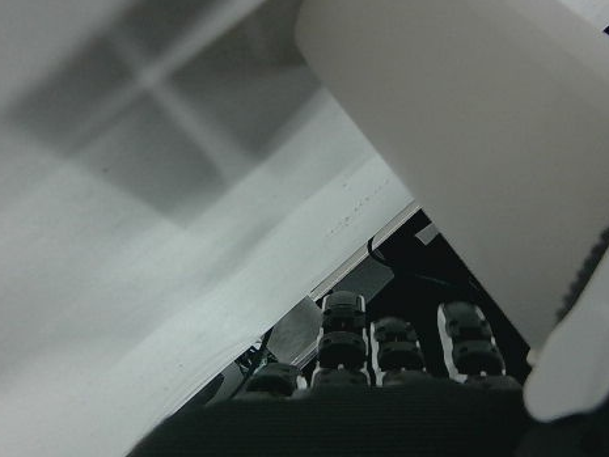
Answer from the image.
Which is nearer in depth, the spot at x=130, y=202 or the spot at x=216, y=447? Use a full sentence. Weighing the spot at x=130, y=202 against the spot at x=216, y=447 for camera distance, the nearer is the spot at x=216, y=447.
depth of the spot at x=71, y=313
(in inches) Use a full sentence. The spot at x=71, y=313 appears at a camera distance of 8.0 inches.
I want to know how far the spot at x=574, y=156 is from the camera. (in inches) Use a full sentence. From the lens, the spot at x=574, y=156 is about 4.0 inches away.
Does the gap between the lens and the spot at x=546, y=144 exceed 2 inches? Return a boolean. True
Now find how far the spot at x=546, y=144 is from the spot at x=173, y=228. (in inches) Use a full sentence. The Euclidean distance from the spot at x=173, y=228 to the spot at x=546, y=144 measures 5.3 inches.
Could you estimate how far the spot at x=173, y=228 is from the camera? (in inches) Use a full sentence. The range from the camera to the spot at x=173, y=228 is 8.2 inches.
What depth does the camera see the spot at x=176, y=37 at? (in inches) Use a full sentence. In camera coordinates, the spot at x=176, y=37 has a depth of 5.1 inches.
